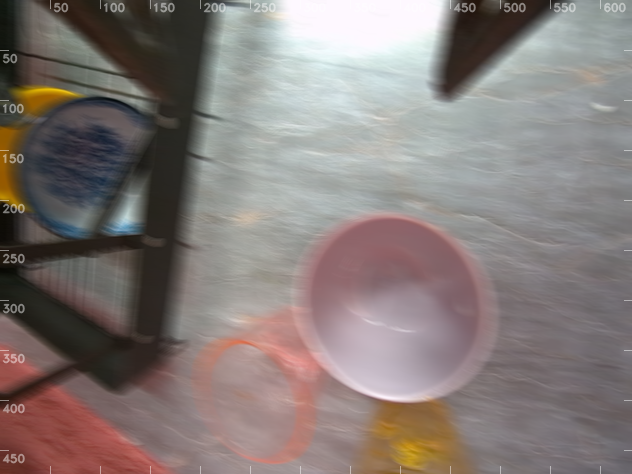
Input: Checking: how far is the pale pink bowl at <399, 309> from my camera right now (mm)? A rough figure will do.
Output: 229 millimetres
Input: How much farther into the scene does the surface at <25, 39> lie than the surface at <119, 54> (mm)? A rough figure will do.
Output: 260 millimetres
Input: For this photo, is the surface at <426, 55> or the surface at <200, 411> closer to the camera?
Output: the surface at <426, 55>
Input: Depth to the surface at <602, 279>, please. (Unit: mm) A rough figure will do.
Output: 186 millimetres
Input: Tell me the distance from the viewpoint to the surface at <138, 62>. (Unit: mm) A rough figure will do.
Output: 73 millimetres
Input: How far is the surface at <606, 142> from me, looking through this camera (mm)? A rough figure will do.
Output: 177 millimetres
